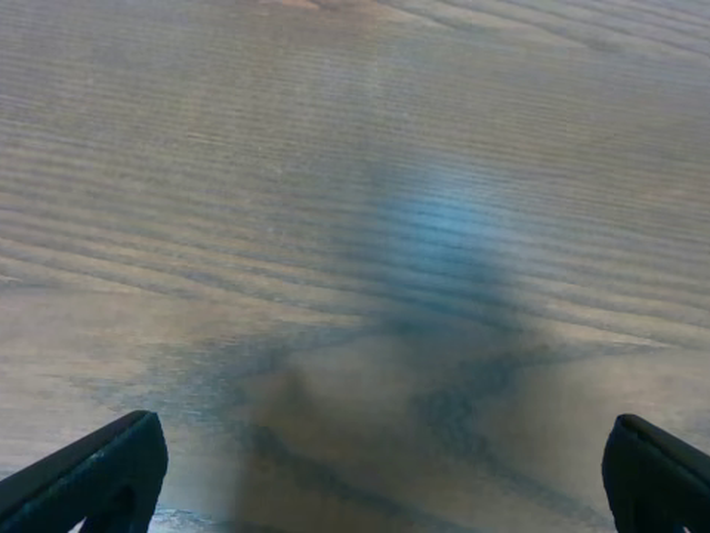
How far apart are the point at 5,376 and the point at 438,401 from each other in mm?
157

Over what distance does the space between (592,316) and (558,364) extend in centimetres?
2.9

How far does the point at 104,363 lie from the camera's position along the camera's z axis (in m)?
0.180

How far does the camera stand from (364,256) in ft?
0.673

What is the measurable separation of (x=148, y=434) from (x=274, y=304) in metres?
0.103

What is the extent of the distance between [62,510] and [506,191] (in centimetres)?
20.5

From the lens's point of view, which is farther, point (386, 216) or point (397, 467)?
point (386, 216)

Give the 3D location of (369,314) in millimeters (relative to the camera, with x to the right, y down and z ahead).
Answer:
(6, 19, 194)

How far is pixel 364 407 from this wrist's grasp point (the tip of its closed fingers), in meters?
0.086

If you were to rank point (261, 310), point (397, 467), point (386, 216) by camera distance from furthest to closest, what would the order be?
point (386, 216) → point (261, 310) → point (397, 467)

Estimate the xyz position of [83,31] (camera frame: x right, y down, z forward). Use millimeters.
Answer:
(-137, -119, 249)

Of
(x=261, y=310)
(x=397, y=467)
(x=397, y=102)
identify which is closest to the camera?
(x=397, y=467)

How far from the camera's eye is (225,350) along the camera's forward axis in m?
0.185

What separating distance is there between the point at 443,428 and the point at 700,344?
121 mm

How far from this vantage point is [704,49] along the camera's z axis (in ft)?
0.920

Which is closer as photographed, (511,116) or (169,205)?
(169,205)

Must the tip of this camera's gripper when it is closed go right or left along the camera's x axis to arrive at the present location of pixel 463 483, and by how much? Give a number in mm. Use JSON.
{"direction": "right", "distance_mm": 35}

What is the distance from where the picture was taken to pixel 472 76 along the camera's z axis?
10.06 inches

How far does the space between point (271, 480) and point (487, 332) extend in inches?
3.91

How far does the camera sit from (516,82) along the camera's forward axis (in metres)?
0.257

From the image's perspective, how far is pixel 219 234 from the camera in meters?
0.205

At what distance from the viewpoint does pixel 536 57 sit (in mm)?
266

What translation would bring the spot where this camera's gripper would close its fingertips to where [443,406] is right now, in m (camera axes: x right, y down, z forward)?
(0.029, 0.019, 0.085)

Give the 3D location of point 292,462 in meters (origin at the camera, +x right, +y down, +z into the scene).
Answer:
(-0.022, 0.069, 0.169)

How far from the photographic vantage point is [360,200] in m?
0.217

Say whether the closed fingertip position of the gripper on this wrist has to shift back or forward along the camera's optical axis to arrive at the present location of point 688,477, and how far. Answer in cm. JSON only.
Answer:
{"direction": "back", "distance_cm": 2.8}
